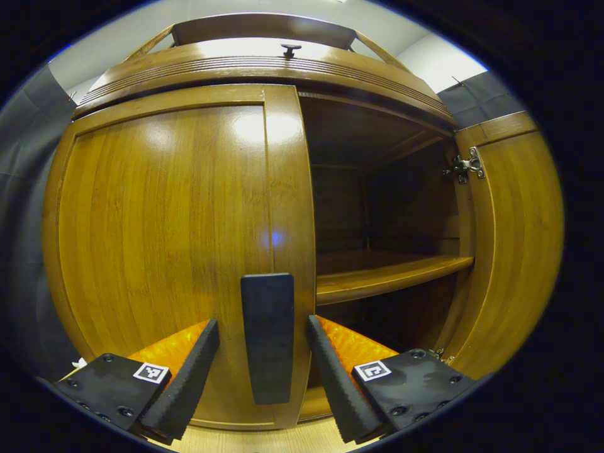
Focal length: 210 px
<question>Point [393, 343] or point [291, 253], which one's closer?</question>
<answer>Point [291, 253]</answer>
<question>How far is point [196, 251] from me, looking through this camera?</question>
<answer>133 millimeters</answer>
<question>the depth at point [221, 133]?</question>
<answer>140 millimeters</answer>
<question>Point [258, 100] or point [385, 288]: which one is farther away from the camera?</question>
<answer>Point [385, 288]</answer>
<question>camera to point [335, 210] distance pls</question>
<answer>550 millimeters</answer>
